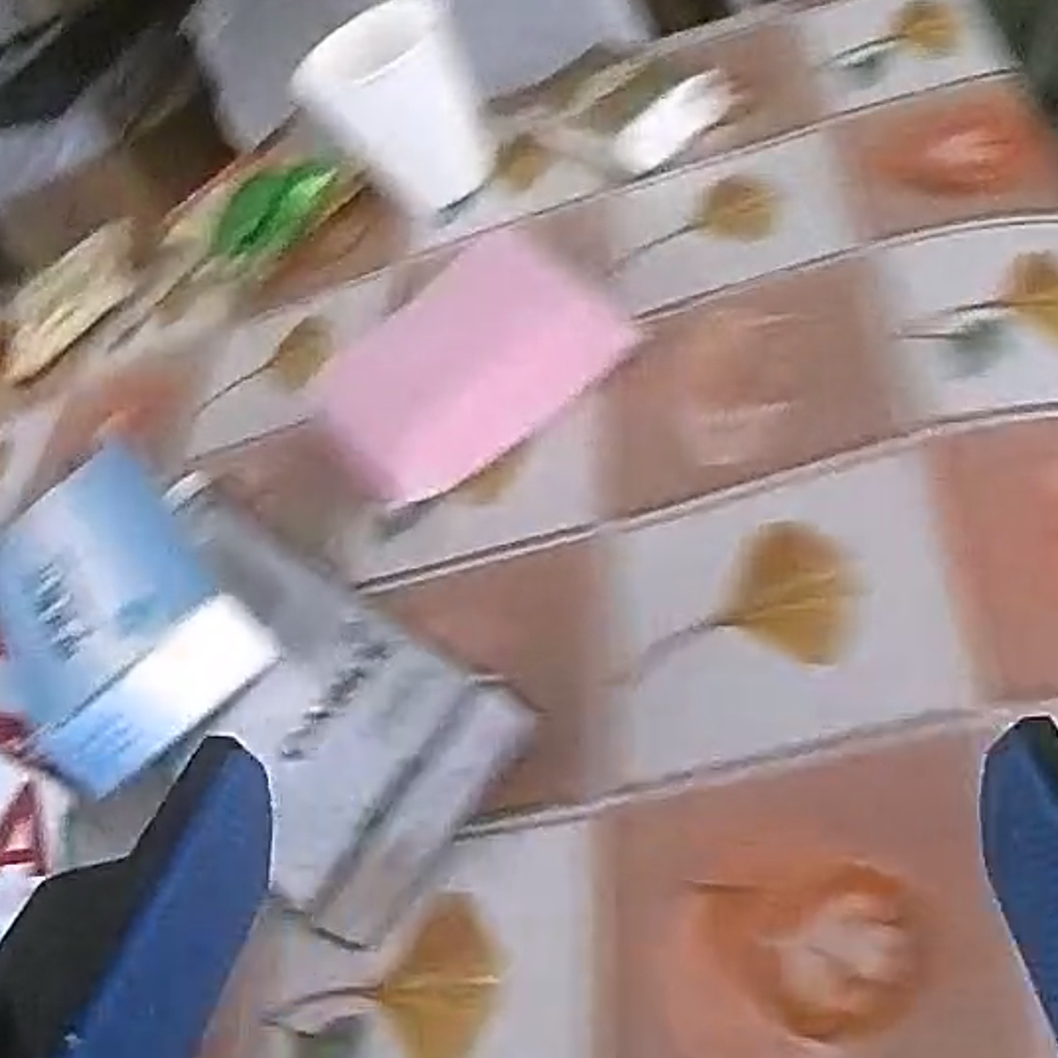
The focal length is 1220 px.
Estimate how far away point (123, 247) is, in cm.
66.7
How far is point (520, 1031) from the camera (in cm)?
26.5
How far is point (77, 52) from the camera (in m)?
1.38
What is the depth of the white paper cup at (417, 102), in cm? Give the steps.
Physical size ≈ 6.7 cm
Edges: (348, 150), (468, 67)
Size in pixels = √((468 − 348)² + (150 − 67)²) = 146 px
Depth = focal length × physical size / size in pixels = 1220 × 6.7 / 146 = 56.0 cm
